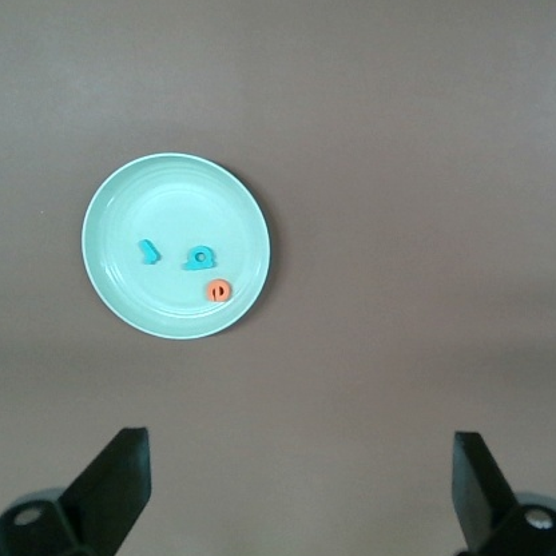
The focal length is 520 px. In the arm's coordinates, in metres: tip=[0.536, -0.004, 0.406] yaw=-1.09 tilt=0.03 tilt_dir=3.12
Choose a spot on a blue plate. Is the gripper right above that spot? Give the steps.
Blue plate: pixel (174, 202)
Going straight down, the gripper lands at: (332, 255)
Error right in the image ≈ -0.169 m
Error up in the image ≈ 0.060 m
Image right, in the arm's axes = (cos(yaw), sin(yaw)) = (cos(-1.09), sin(-1.09)) = (0.462, -0.887)
Image up, in the arm's axes = (-sin(yaw), cos(yaw)) = (0.887, 0.462)
Move = error right × image right + error up × image up = -0.169 × (0.462, -0.887) + 0.060 × (0.887, 0.462) = (-0.025, 0.178) m
New position = tip + move = (0.536, -0.004) + (-0.025, 0.178) = (0.511, 0.174) m
Distance to move = √((-0.025)² + 0.178²) = 0.180 m
Lined up (within 0.02 m)? 0.180 ≥ 0.02, so no
